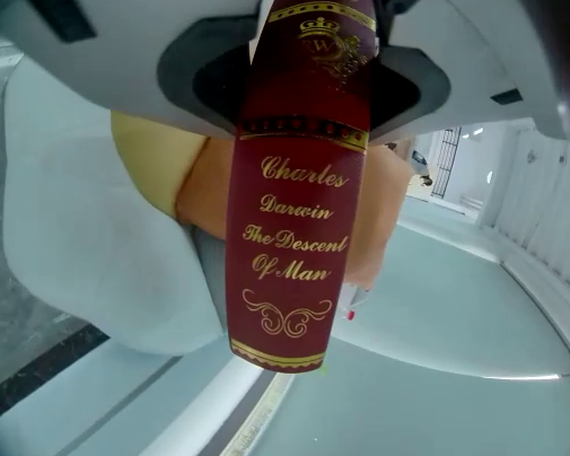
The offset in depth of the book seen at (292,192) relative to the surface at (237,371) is -327 millimeters.
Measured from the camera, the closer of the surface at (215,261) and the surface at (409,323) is the surface at (215,261).
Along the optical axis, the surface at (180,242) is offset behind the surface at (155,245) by 53 millimeters.
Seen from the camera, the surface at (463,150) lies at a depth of 4324 millimeters.
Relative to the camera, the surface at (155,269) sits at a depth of 250 millimeters.
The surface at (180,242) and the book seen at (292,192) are 318 millimeters apart.
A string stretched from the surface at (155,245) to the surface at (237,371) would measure 403 millimeters.
